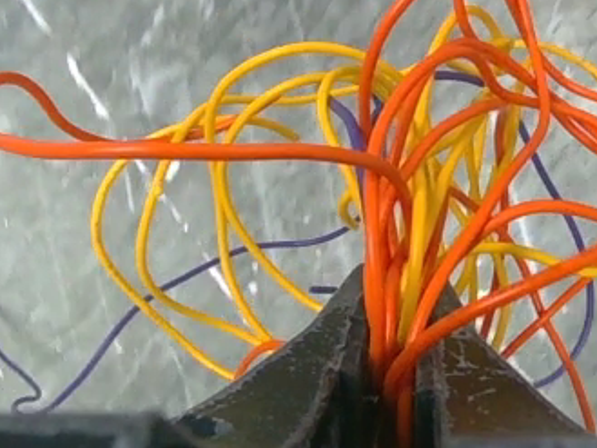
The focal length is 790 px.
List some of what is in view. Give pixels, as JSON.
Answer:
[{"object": "cables", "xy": [450, 160]}]

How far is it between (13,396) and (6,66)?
0.442 feet

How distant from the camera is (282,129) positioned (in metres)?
0.330

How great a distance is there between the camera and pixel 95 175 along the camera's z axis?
1.123 ft

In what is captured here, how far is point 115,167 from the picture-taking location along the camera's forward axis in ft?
1.105

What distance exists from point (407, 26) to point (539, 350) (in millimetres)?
153

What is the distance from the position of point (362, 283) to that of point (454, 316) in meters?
0.025

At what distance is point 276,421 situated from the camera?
0.081m

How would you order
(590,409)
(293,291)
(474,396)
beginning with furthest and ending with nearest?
(590,409) → (293,291) → (474,396)

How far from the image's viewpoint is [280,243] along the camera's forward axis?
337mm

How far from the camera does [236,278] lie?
33.8cm

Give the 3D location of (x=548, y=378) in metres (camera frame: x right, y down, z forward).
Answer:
(0.107, 0.066, 0.326)

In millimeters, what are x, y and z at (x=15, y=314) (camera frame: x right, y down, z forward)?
(-112, 36, 342)

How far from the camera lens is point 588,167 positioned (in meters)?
0.332

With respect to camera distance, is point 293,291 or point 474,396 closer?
point 474,396

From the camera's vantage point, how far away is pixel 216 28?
342 mm

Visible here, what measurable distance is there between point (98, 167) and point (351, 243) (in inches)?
4.29
